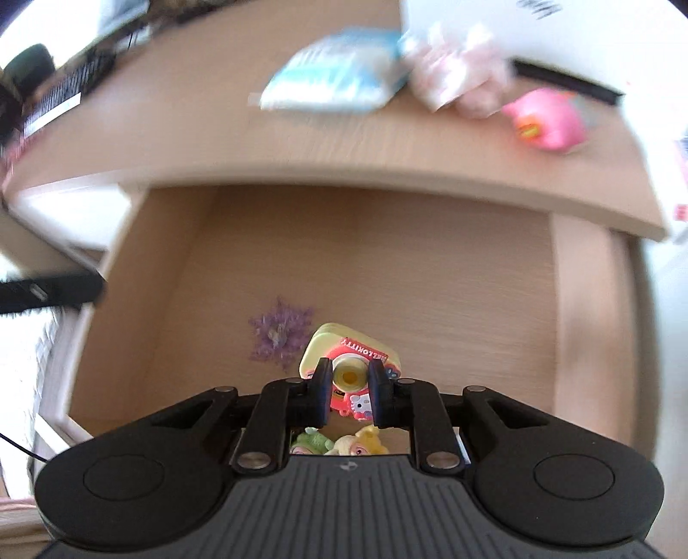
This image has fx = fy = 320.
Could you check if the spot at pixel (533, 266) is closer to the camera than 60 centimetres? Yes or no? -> yes
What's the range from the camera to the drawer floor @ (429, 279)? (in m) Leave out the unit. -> 0.283
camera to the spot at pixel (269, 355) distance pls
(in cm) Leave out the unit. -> 28.1
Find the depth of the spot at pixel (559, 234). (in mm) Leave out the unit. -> 271
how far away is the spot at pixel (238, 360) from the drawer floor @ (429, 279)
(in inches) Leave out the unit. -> 7.5
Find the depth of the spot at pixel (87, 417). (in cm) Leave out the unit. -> 20.5
